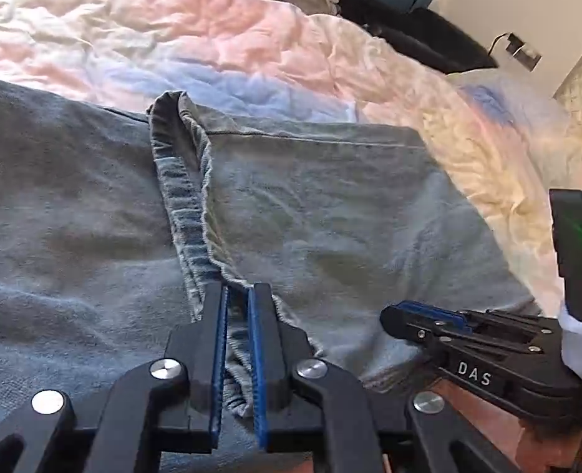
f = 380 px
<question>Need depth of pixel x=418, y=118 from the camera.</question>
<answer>60.6 cm</answer>
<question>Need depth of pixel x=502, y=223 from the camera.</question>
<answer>52.2 cm</answer>
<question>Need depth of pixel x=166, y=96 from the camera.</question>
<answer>22.3 cm</answer>
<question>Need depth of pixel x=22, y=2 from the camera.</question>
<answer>28.3 cm</answer>
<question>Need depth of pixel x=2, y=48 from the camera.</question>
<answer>23.6 cm</answer>
